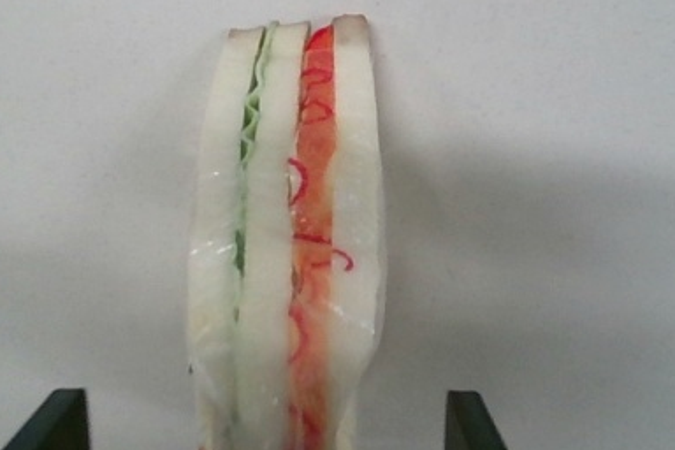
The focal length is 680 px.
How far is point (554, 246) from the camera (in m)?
0.234
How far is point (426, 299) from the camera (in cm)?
24.1
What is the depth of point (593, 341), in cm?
24.1
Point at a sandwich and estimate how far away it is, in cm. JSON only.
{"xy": [285, 287], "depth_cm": 16.4}
